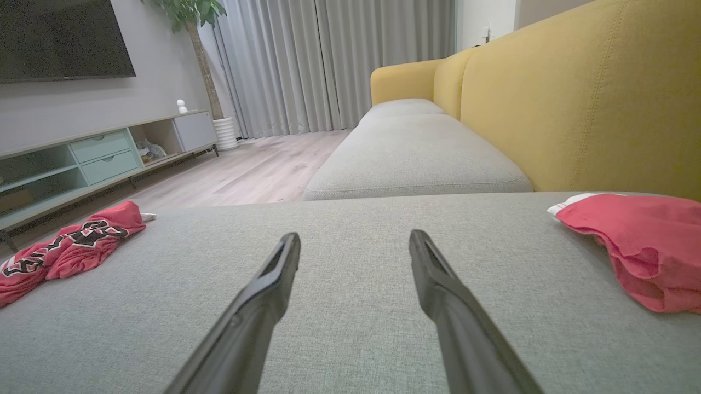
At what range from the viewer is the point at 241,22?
3368 millimetres

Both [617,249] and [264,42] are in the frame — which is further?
[264,42]

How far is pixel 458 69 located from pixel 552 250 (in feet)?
5.143

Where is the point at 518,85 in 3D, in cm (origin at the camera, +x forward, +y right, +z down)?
(72.4, 45.6, -36.4)

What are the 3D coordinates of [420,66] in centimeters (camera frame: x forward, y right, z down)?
(253.6, 65.9, -144.3)

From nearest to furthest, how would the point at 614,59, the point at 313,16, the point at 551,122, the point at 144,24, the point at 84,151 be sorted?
the point at 614,59 < the point at 551,122 < the point at 84,151 < the point at 144,24 < the point at 313,16

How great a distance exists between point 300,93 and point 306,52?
1.634 feet

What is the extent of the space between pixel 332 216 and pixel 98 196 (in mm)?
2716

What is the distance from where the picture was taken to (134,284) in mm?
320

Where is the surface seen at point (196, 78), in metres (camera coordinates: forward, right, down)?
(3.148, -1.830, -1.664)

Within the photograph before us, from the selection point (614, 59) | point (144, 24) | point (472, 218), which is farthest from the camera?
point (144, 24)

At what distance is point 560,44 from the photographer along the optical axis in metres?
0.540

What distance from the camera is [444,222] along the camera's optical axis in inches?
14.00

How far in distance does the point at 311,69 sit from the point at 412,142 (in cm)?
323.2

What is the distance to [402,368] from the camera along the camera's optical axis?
7.53 inches

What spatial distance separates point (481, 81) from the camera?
3.556ft

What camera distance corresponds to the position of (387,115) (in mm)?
1624

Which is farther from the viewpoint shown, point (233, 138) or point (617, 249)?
point (233, 138)

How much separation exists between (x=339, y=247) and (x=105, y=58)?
115.18 inches

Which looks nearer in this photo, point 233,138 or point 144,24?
point 144,24

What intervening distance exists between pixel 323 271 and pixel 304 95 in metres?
3.833

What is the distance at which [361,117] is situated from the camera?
366.8 centimetres

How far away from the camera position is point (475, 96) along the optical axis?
1182 mm
